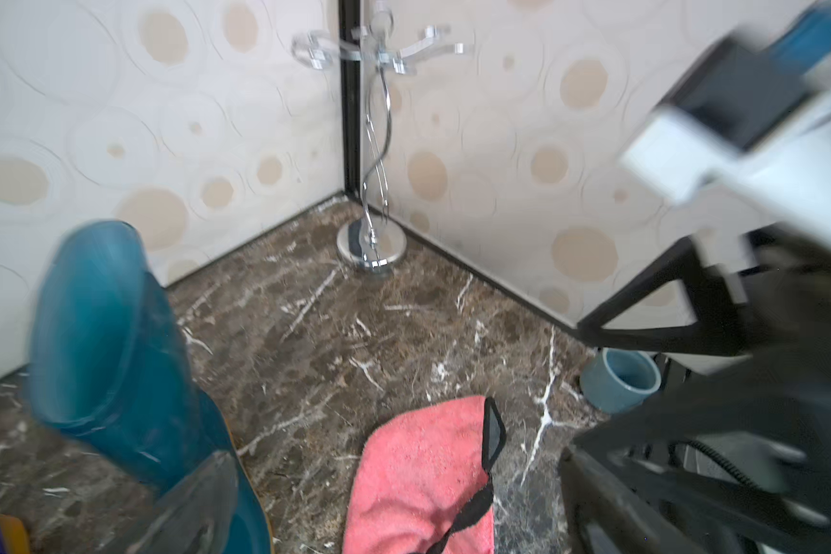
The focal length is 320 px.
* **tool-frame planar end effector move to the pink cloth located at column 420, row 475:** 29 mm to the right, 268 mm down
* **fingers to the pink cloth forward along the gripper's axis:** 181 mm
